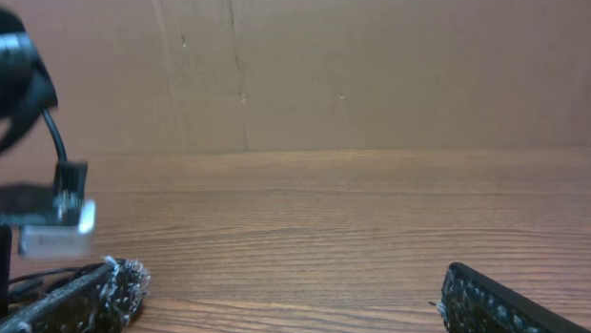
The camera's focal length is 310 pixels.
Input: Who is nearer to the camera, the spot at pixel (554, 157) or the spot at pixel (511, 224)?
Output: the spot at pixel (511, 224)
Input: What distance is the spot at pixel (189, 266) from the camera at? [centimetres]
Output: approx. 35.9 cm
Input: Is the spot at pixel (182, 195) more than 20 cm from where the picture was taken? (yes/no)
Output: yes
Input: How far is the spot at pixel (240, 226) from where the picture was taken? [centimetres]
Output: approx. 42.3 cm
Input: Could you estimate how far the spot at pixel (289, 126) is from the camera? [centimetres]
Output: approx. 62.6 cm
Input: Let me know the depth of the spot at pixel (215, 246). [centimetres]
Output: approx. 38.7 cm
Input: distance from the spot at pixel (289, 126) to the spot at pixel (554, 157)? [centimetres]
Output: approx. 48.3 cm
